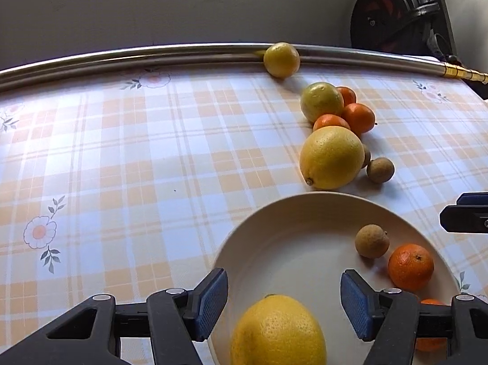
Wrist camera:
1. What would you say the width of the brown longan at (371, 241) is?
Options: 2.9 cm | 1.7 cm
2.9 cm
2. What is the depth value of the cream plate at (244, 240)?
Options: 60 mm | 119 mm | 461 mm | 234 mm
234 mm
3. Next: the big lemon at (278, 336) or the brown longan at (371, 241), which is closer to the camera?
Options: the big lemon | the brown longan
the big lemon
